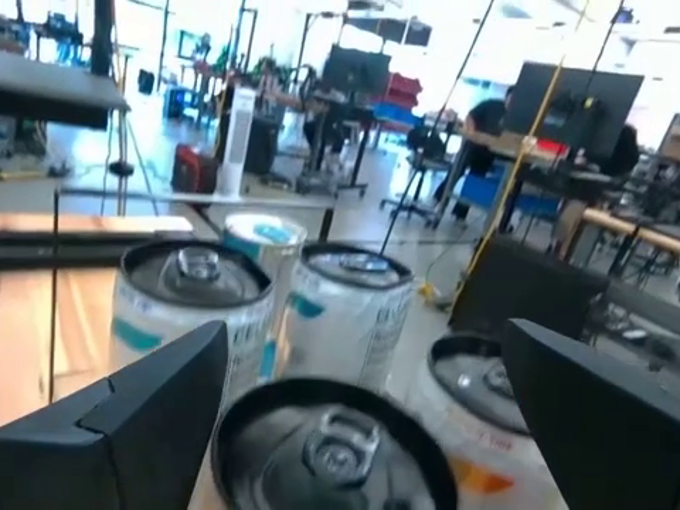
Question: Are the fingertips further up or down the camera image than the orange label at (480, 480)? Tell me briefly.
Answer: In the camera image, the fingertips appear further up.

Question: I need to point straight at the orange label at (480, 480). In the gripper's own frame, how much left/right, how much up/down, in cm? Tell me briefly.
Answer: You'd move 3.4 centimeters right and 5.1 centimeters down.

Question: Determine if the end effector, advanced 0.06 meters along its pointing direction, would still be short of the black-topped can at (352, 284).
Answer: yes

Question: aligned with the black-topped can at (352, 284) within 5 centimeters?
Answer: yes

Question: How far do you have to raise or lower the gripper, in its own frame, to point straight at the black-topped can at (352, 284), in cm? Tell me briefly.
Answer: It's 2.4 centimeters down in the gripper's frame.

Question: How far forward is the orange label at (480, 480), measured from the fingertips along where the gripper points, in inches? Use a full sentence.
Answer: Projected onto the approach axis, the distance from the fingertips to the orange label at (480, 480) comes to 0.2 inches.

